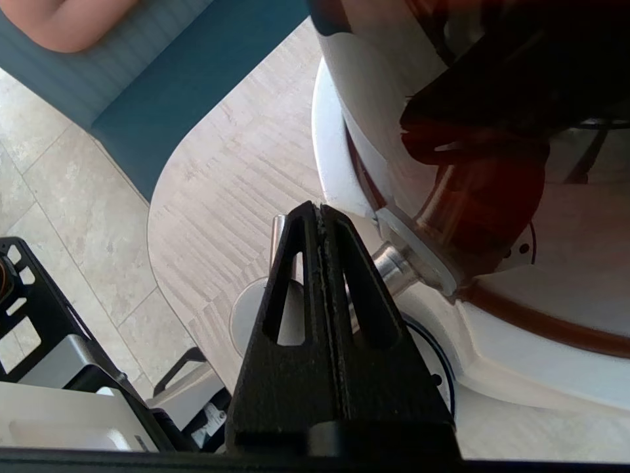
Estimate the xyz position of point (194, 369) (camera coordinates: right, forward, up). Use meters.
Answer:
(-0.282, 0.963, -0.310)

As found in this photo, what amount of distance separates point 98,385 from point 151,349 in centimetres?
87.5

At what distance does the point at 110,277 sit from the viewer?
1.432 meters

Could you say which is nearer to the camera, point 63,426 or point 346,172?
point 346,172

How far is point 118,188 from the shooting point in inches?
61.50

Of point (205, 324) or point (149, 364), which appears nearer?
point (205, 324)

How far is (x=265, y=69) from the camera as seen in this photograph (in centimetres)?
49.6

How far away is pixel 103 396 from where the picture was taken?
436 millimetres

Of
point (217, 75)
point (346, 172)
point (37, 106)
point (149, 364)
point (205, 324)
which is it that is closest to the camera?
point (346, 172)

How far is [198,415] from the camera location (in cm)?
92.1

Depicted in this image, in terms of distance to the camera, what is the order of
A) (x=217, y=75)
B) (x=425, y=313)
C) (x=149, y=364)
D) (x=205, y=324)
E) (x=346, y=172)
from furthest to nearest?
(x=149, y=364), (x=217, y=75), (x=205, y=324), (x=425, y=313), (x=346, y=172)

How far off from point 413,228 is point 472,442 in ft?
0.866

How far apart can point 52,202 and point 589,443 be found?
73.89 inches

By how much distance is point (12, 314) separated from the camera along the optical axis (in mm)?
532

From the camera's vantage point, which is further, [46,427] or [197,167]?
[197,167]

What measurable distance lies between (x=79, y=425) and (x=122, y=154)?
74.8 cm

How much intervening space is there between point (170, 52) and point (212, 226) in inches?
30.83

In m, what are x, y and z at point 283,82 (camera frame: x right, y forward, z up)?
(-0.037, 0.481, 0.176)

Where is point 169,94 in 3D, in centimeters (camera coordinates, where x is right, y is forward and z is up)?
(-34.7, 97.8, 33.8)

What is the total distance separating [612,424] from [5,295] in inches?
26.05

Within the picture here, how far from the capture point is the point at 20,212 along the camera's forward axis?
66.74 inches

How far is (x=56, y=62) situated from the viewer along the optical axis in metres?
0.909

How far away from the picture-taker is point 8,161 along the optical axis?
1829mm
